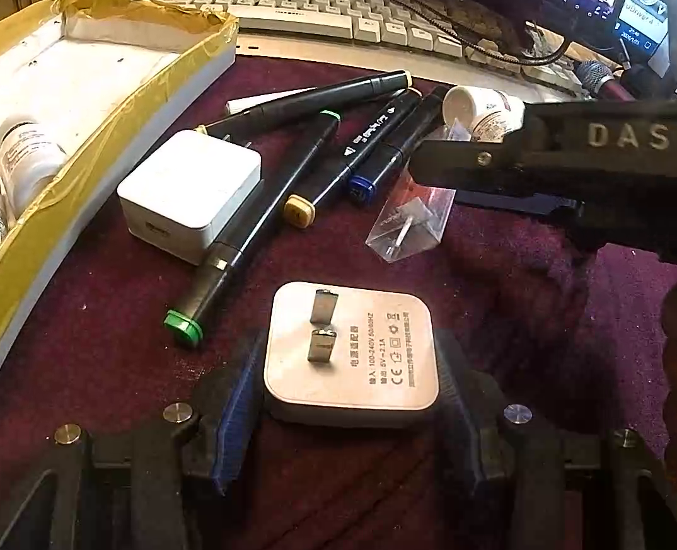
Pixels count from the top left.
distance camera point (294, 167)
16.7 cm
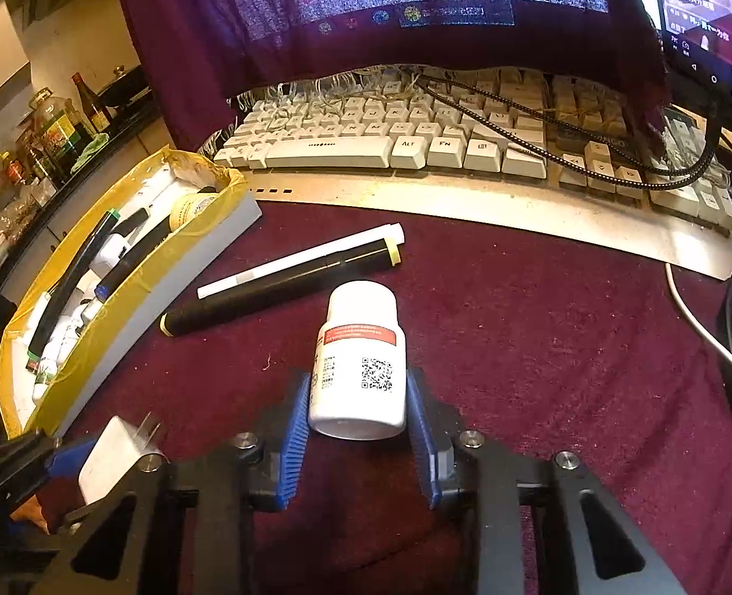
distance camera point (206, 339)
17.0 cm
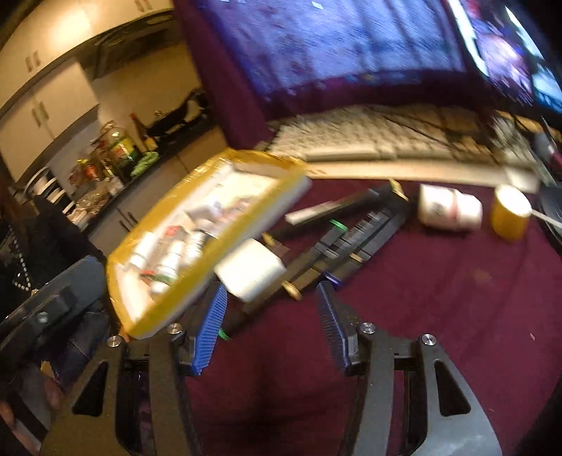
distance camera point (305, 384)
11.6 cm
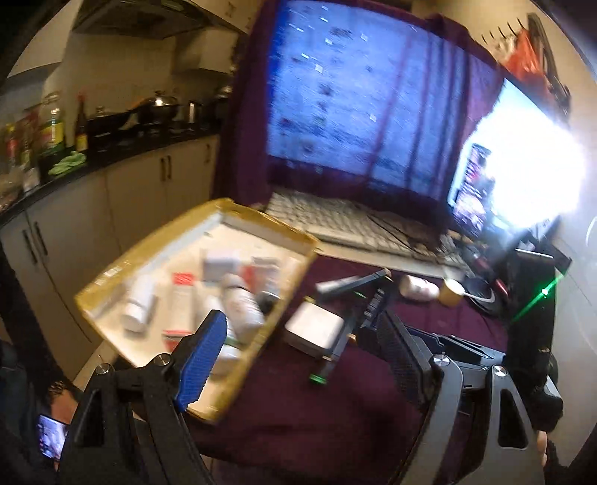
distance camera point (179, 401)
5.5 cm
